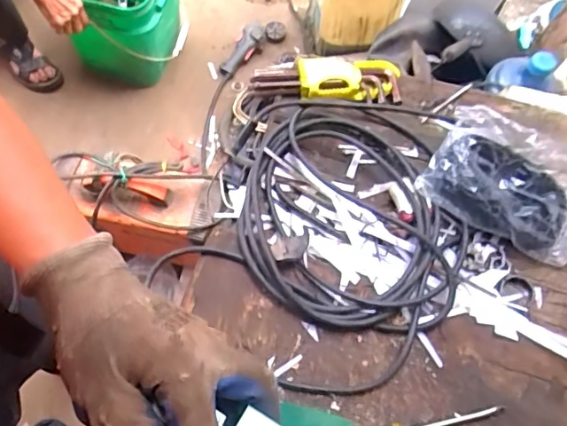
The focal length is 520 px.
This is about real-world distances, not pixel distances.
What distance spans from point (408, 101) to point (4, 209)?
464 millimetres

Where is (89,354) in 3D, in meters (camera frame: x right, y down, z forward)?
(-0.102, 0.074, 0.267)

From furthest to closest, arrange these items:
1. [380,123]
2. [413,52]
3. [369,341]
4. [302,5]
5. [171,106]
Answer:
[302,5] > [171,106] > [413,52] > [380,123] > [369,341]

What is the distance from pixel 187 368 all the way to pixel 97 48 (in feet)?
4.627

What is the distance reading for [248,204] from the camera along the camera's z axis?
1.822 ft

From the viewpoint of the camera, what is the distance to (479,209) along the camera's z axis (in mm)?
540

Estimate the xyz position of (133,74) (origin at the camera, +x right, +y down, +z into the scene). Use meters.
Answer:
(-0.452, -0.417, 1.535)

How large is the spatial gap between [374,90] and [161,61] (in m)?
1.096

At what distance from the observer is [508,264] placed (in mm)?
550

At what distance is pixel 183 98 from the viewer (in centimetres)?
157.9

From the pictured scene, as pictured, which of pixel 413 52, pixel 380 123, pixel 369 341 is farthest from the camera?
pixel 413 52

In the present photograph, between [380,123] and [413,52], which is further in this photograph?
[413,52]

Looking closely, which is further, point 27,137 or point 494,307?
point 494,307

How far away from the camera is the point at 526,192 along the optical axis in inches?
21.62

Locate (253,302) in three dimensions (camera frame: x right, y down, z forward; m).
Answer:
(-0.029, 0.088, 0.510)

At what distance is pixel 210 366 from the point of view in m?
0.278

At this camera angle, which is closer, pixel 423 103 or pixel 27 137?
pixel 27 137

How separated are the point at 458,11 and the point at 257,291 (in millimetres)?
1128

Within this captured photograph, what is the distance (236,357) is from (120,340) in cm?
6.8

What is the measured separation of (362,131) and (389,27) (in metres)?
0.974

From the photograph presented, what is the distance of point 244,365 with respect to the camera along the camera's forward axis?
295mm

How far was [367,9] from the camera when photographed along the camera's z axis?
136.0cm

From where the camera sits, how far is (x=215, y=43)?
1.643 m
